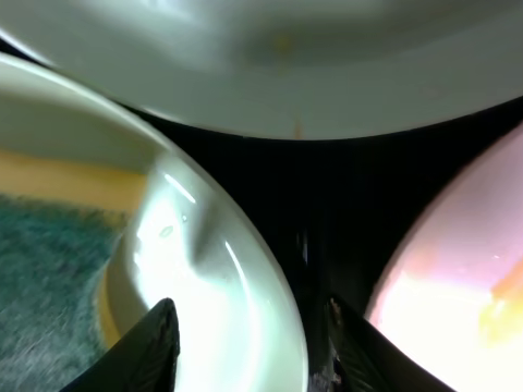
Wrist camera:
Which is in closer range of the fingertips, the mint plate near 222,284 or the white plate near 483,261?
The mint plate.

